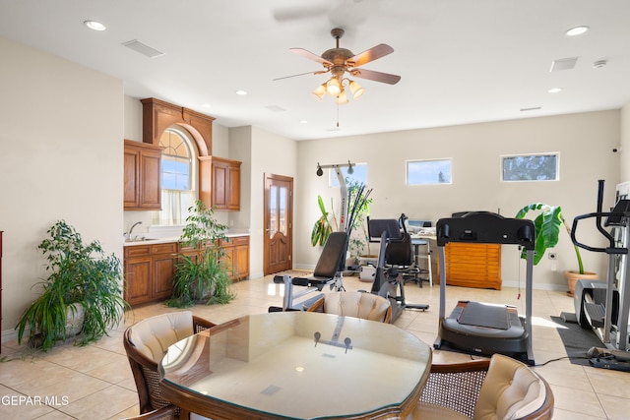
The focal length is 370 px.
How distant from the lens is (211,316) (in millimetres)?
4828

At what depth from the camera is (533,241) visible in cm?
352

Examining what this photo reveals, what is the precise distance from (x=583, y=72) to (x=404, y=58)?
229 centimetres

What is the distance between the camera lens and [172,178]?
650cm

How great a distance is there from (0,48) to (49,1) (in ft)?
3.86

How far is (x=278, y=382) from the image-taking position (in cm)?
147

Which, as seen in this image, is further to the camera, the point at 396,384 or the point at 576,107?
the point at 576,107

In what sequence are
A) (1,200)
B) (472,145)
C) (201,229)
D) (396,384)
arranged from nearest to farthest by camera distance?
(396,384)
(1,200)
(201,229)
(472,145)

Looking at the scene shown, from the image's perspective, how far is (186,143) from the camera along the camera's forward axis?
6789mm

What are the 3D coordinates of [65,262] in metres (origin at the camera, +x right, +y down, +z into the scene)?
(-2.61, 0.55, 3.88)

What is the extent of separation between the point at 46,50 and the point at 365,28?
3.44 metres

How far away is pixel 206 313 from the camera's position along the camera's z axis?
16.3ft

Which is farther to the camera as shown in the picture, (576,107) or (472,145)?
(472,145)

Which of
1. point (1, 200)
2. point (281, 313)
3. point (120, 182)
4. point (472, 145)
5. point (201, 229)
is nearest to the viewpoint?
point (281, 313)

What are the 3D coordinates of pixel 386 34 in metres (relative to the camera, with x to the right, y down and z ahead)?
(0.70, -1.71, 3.63)

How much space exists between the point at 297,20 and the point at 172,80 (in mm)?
2295

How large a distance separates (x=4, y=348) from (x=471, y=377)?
4.25 metres

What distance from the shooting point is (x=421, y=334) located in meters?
4.14

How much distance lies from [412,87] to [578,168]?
12.0ft

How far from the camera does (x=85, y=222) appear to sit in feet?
14.6

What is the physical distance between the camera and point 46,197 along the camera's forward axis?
4.08 m

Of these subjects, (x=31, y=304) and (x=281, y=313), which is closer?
(x=281, y=313)

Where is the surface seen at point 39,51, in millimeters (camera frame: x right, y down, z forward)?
(-2985, -1719, 4023)
